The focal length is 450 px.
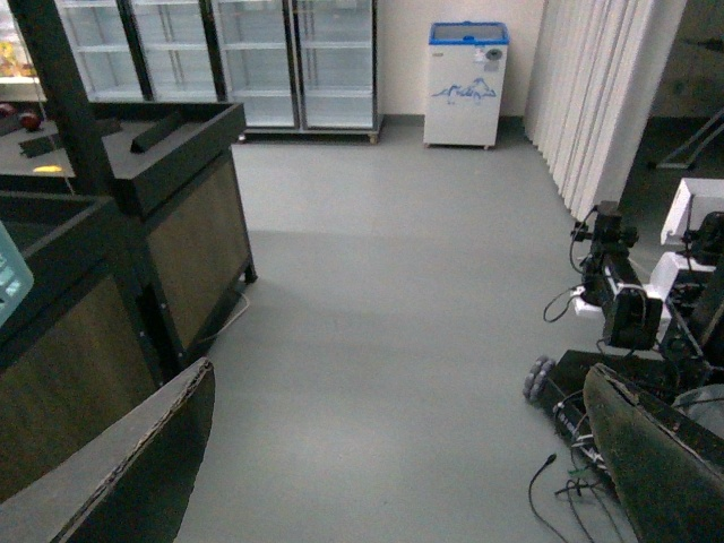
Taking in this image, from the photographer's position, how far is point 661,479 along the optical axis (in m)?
0.078

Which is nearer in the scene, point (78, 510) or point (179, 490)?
point (78, 510)

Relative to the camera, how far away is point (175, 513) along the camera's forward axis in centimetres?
8.4

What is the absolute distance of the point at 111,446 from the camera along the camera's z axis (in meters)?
0.071

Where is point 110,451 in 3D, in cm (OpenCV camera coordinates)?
(-4.0, 2.7, 7.0)

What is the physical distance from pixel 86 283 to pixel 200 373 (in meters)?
0.932

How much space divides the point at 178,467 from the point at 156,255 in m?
1.121

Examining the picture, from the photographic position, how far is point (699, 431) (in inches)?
3.03

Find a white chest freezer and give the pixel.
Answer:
(467, 85)

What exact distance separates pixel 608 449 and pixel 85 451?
9.7 cm

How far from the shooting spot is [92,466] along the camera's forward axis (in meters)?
0.067

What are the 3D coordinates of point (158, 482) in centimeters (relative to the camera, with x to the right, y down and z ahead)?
(-3.5, 3.5, 7.7)

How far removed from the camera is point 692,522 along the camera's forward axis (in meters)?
0.072

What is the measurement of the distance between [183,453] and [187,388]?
0.040ft

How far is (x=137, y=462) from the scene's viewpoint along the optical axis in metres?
0.071

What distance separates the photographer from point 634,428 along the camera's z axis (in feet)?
0.275

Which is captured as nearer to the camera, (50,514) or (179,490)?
(50,514)
